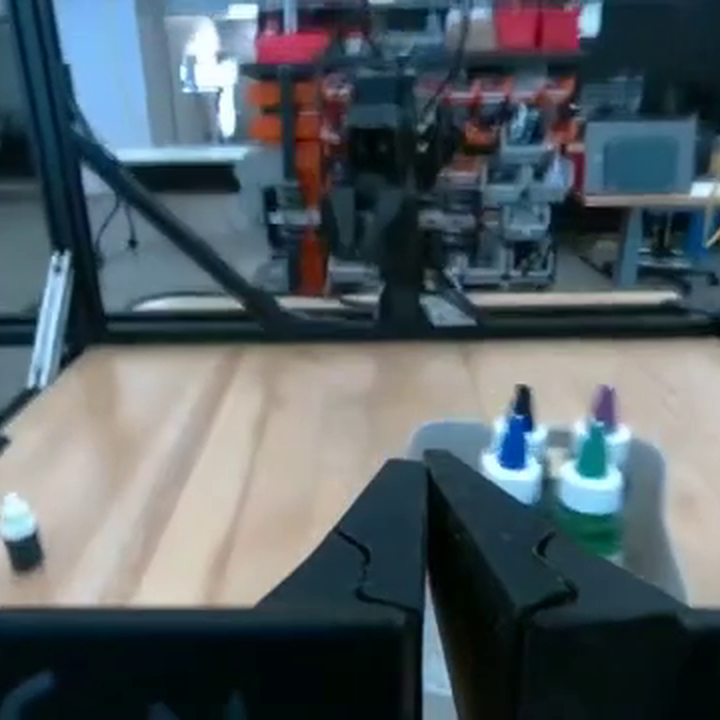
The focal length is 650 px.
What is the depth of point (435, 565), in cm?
9.0
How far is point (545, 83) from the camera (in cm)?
208.7
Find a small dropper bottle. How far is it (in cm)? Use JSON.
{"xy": [509, 467], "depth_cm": 30.5}
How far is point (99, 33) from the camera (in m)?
4.46
